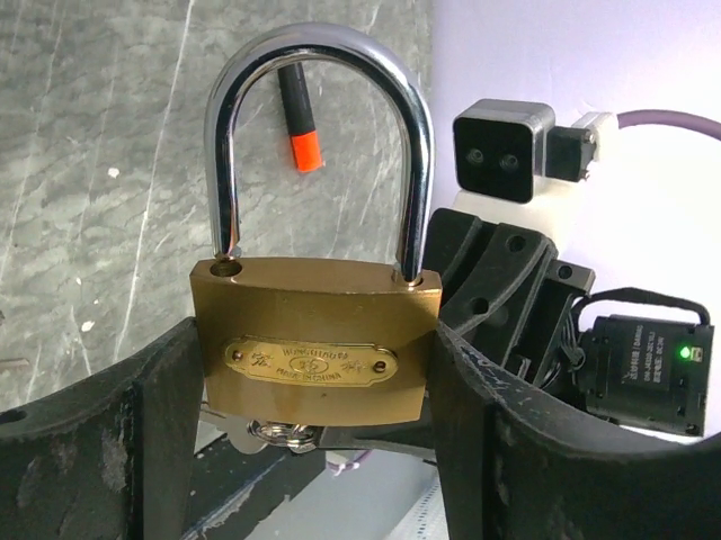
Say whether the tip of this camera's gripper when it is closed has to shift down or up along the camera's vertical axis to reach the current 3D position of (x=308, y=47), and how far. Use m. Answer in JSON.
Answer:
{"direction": "up", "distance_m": 0.065}

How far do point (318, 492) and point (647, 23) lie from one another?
66.1 cm

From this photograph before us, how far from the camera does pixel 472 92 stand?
69.4 cm

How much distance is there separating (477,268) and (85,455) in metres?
0.163

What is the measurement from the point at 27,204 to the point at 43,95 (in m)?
0.058

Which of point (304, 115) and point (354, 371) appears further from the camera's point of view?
point (304, 115)

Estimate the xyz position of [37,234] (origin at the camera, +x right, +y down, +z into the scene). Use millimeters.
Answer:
(-176, -19, 256)

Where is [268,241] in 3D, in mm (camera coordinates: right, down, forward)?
(-80, -25, 422)

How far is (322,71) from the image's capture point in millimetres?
454

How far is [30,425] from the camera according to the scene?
67mm

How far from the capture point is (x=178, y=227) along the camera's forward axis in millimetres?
336

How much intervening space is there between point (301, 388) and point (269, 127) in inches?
12.32

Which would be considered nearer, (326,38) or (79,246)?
(326,38)

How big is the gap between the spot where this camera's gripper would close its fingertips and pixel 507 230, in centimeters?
10.2

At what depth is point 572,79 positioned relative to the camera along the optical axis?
0.626m

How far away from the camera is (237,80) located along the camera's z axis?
0.346ft

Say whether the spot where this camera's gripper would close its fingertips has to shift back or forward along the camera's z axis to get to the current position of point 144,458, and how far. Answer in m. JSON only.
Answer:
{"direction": "back", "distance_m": 0.059}

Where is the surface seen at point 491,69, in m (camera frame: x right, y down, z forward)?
(0.179, -0.276, 0.673)

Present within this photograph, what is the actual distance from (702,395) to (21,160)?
13.91 inches

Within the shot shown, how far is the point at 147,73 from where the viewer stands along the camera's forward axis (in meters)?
0.299

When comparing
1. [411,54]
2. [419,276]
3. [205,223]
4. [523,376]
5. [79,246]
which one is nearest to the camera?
[419,276]

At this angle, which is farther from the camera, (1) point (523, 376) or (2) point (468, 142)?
(2) point (468, 142)

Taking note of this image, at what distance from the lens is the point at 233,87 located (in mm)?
106

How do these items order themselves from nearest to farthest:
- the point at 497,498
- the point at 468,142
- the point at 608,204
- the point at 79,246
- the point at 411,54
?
the point at 497,498, the point at 468,142, the point at 79,246, the point at 411,54, the point at 608,204

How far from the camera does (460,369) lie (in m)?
0.106

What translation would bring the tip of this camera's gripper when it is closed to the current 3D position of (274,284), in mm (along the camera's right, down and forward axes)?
(-10, -15, -25)

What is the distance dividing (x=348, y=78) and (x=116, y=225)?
0.960ft
